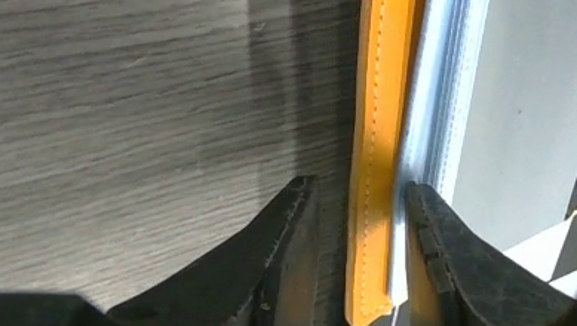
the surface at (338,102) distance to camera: 16.1 centimeters
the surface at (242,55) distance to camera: 14.1 centimeters
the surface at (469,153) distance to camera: 14.4 centimeters
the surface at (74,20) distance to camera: 12.1 centimeters
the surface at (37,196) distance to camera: 13.8 centimeters
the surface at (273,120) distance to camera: 15.5 centimeters
